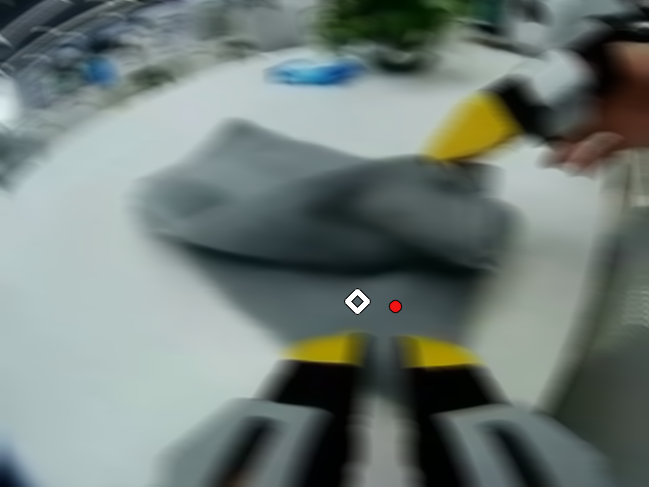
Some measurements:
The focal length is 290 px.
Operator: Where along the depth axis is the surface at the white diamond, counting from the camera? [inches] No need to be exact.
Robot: From the look of it, the surface at the white diamond is 7 inches from the camera.
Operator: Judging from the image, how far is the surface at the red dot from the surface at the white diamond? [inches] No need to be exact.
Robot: The distance of the surface at the red dot from the surface at the white diamond is about 1 inch.
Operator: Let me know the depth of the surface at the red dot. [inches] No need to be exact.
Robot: The distance between the lens and the surface at the red dot is 6 inches.
